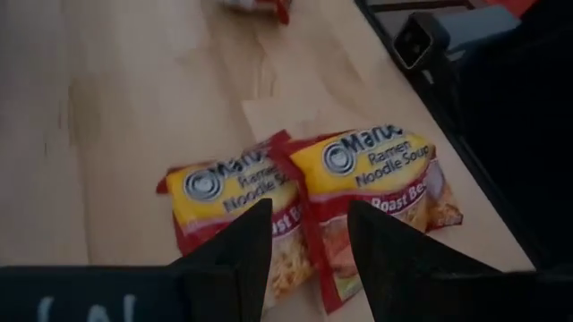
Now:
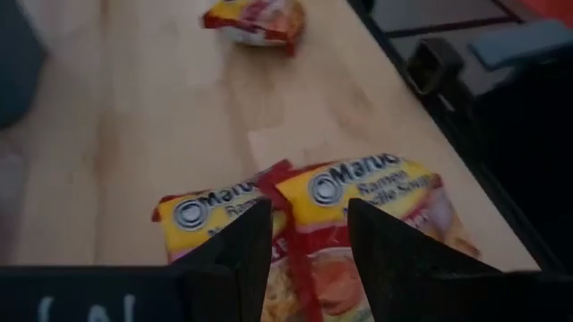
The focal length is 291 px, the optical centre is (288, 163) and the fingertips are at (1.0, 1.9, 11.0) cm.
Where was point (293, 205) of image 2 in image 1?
[306, 175]
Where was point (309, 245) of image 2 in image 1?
[322, 214]
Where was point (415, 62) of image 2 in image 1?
[404, 36]
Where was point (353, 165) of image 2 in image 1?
[363, 135]
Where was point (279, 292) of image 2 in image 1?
[295, 260]
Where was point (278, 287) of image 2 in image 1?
[293, 255]
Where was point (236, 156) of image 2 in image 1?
[231, 127]
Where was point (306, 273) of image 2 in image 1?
[319, 240]
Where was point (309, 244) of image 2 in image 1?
[322, 213]
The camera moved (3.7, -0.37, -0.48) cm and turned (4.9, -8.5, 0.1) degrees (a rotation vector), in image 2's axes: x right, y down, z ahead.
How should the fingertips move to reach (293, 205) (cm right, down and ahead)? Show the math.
In image 1: (306, 175)
Lens distortion: small
Corrected for the turn = (306, 175) rotated by (-4.9, 8.5, -0.1) degrees = (350, 201)
Shift in x = 350 − 293 = 57 px
Pixels from centre = 350 − 288 = 62 px
Depth = (focal length × move right − pixels from centre × move ahead) / shift = (291 × 3.7 − 62 × (-0.48)) / 57 = (1076.7 − (-29.76)) / 57 = 1106.46 / 57 = 19.4 cm
Right of the camera = (x − centre x) × depth / focal length = (293 − 288) × 19.4 / 291 = 0.3 cm
Down from the camera = (y − centre y) × depth / focal length = (205 − 163) × 19.4 / 291 = 2.8 cm
Offset = (right, down, depth) − fingertips = (0.3, 2.8, 19.4) − (1.0, 1.9, 11.0) = (-0.7, 0.9, 8.4) cm
Is that point where the fingertips would close? no
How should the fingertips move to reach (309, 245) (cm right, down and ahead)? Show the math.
In image 1: (322, 214)
Lens distortion: small
Corrected for the turn = (322, 214) rotated by (-4.9, 8.5, -0.1) degrees = (368, 242)
Shift in x = 368 − 309 = 59 px
Pixels from centre = 368 − 288 = 80 px
Depth = (focal length × move right − pixels from centre × move ahead) / shift = (291 × 3.7 − 80 × (-0.48)) / 59 = (1076.7 − (-38.4)) / 59 = 1115.1 / 59 = 18.9 cm
Right of the camera = (x − centre x) × depth / focal length = (309 − 288) × 18.9 / 291 = 1.4 cm
Down from the camera = (y − centre y) × depth / focal length = (245 − 163) × 18.9 / 291 = 5.3 cm
Offset = (right, down, depth) − fingertips = (1.4, 5.3, 18.9) − (1.0, 1.9, 11.0) = (0.4, 3.4, 7.9) cm
Is that point where the fingertips would close? no
